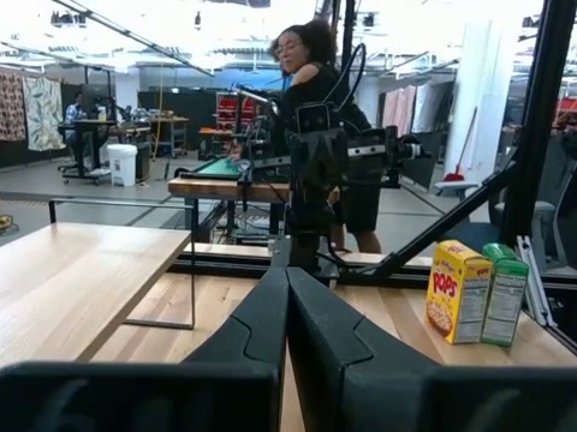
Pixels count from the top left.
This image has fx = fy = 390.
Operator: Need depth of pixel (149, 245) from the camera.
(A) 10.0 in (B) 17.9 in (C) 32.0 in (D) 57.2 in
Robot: B
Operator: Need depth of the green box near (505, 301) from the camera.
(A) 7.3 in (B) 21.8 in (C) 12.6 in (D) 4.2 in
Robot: B
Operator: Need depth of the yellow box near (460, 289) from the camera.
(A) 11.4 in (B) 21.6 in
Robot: B
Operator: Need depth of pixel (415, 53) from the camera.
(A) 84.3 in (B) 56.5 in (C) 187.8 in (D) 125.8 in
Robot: C
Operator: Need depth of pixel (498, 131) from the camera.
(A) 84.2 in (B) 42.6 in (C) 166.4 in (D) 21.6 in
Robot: C
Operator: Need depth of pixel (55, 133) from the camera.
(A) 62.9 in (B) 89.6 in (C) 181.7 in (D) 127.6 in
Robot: C
